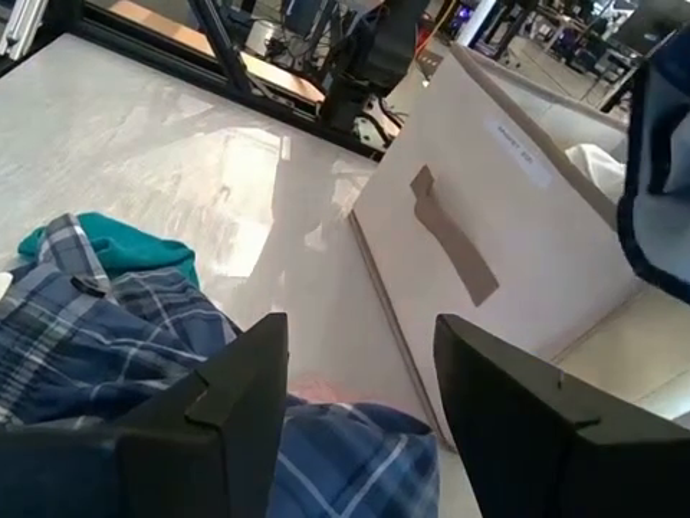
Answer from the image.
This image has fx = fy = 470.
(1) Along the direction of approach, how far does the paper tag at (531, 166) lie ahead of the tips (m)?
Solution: 0.229 metres
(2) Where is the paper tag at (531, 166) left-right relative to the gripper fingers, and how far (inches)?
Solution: 5.3 inches right
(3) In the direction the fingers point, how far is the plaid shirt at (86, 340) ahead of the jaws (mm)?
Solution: 40 millimetres
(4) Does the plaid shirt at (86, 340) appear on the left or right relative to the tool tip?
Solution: Left
